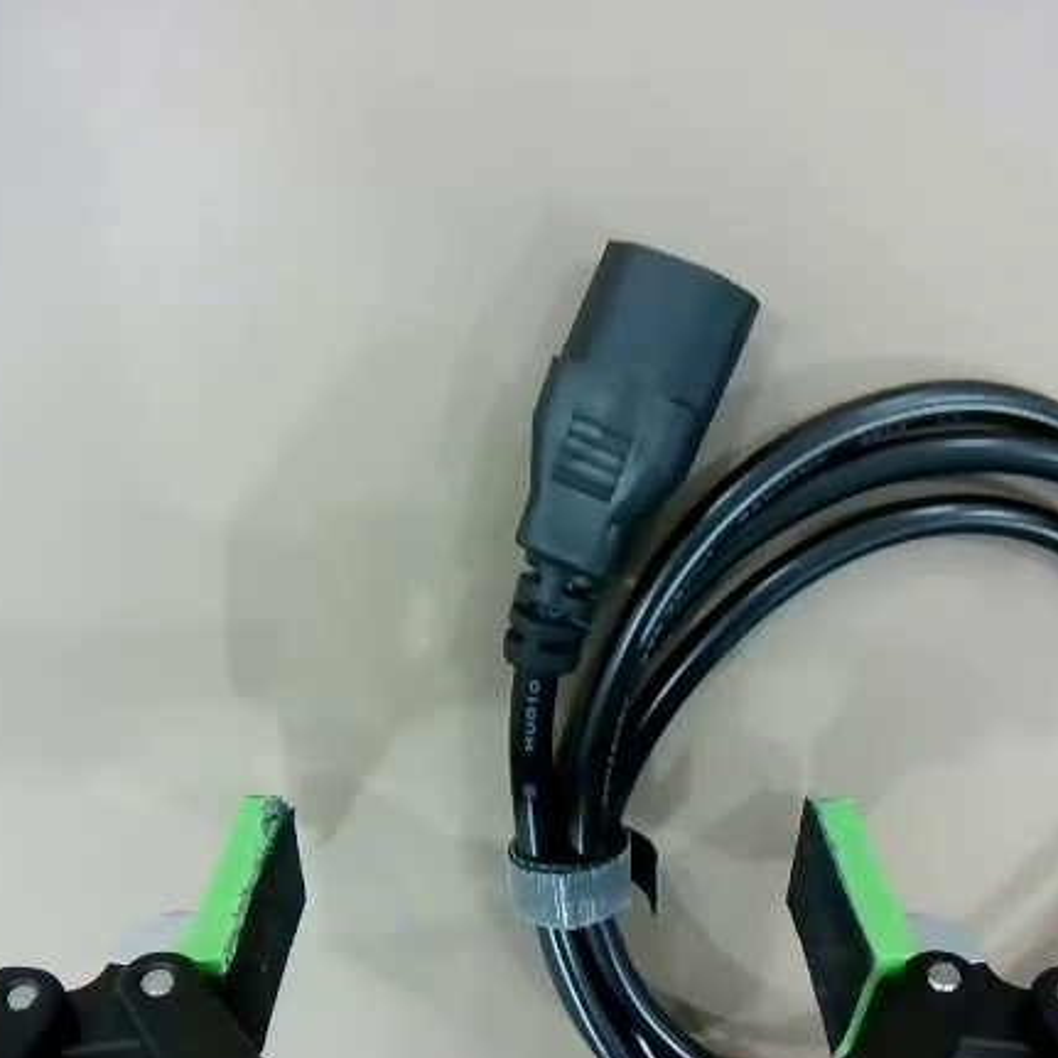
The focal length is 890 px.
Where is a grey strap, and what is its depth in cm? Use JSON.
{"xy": [553, 897], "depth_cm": 12.7}
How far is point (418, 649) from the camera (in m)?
0.143
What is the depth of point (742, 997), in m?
0.160
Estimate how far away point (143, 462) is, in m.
0.137
